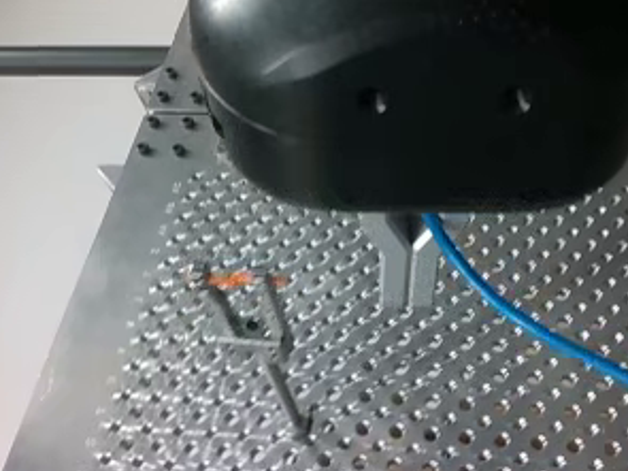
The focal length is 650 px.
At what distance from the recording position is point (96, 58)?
0.668 meters

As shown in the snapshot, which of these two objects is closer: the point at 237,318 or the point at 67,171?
the point at 237,318

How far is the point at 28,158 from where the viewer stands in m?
1.604

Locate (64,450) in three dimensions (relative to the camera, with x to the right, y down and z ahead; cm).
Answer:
(-14.9, 12.9, 39.8)

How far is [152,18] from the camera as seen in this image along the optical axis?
1823mm

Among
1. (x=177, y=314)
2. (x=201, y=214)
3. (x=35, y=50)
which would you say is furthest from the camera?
(x=35, y=50)

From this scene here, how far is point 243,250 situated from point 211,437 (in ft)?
0.443

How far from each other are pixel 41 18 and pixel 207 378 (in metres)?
1.772

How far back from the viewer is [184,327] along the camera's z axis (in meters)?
0.435

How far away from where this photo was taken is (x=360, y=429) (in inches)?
14.93

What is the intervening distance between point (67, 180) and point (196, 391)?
1265mm

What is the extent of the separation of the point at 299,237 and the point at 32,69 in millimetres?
387

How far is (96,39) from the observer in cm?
179.8

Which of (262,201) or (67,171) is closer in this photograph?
(262,201)

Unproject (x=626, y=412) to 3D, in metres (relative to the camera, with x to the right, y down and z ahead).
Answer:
(0.179, 0.101, 0.357)

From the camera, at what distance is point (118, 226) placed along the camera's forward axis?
495mm

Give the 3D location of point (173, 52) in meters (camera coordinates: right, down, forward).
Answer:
(-0.127, -0.166, 0.606)

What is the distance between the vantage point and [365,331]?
41.3 centimetres

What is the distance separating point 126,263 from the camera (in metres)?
0.474

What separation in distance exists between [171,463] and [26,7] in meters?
1.880

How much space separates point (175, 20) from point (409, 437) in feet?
5.420

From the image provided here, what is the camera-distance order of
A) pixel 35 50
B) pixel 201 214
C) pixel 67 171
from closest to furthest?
pixel 201 214, pixel 35 50, pixel 67 171

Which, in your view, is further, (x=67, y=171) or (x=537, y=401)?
(x=67, y=171)
